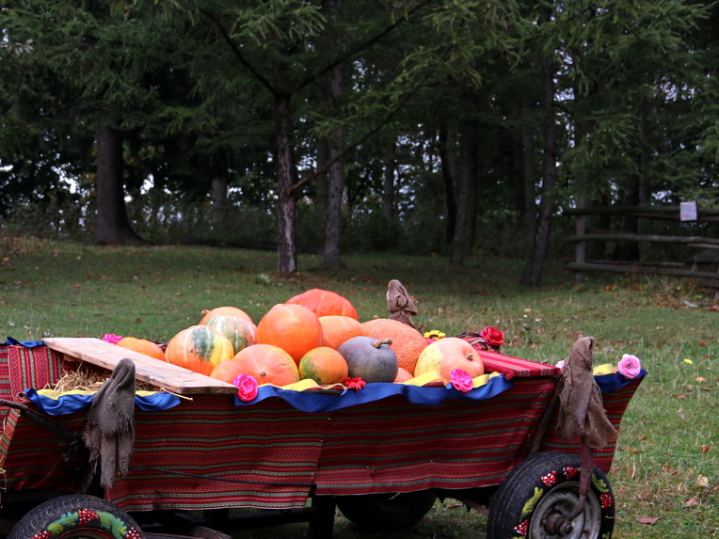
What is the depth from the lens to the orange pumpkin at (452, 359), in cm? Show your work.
Edges: (413, 375), (481, 359)
Real size across the view ≈ 39.1 cm
Size in pixels = √((481 - 413)² + (375 - 359)²) = 70 px
Focal length ≈ 1030 px
Distance = focal length · real size / size in pixels = 1030 · 39.1 / 70 = 575.3 cm
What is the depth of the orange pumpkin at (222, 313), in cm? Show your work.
Edges: (199, 321), (252, 320)
Real size across the view ≈ 32.1 cm
Size in pixels = √((252 - 199)² + (321 - 320)²) = 53 px
Distance = focal length · real size / size in pixels = 1030 · 32.1 / 53 = 623.8 cm
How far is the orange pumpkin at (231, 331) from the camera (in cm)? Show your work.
Edges: (218, 316), (251, 345)
Real size across the view ≈ 25.3 cm
Size in pixels = √((251 - 218)² + (345 - 316)²) = 44 px
Distance = focal length · real size / size in pixels = 1030 · 25.3 / 44 = 592.2 cm
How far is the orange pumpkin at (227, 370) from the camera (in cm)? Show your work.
Edges: (216, 379), (240, 362)
Real size across the view ≈ 15.5 cm
Size in pixels = √((240 - 216)² + (379 - 362)²) = 29 px
Distance = focal length · real size / size in pixels = 1030 · 15.5 / 29 = 550.5 cm
